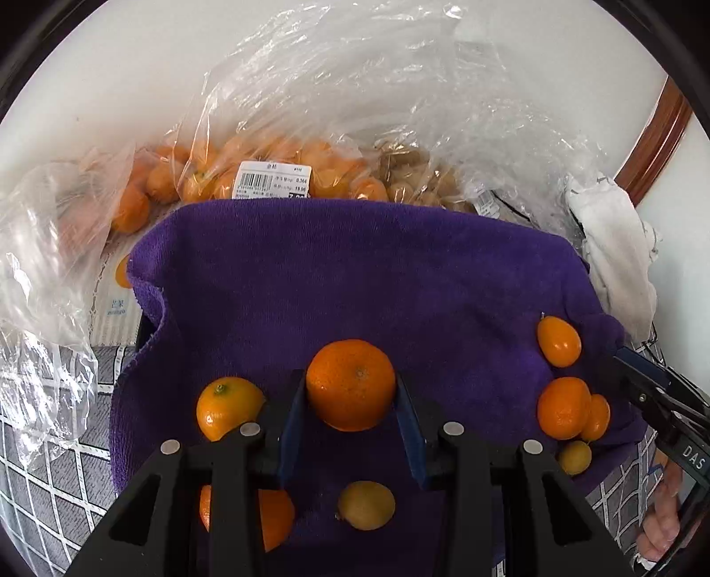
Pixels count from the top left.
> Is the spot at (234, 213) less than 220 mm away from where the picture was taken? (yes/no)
Yes
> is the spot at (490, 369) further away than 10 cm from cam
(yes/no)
Yes
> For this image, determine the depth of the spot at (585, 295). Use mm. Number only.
179
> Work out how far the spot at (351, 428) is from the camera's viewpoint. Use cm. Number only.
11
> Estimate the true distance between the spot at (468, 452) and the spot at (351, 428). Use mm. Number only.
55
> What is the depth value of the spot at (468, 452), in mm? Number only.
63
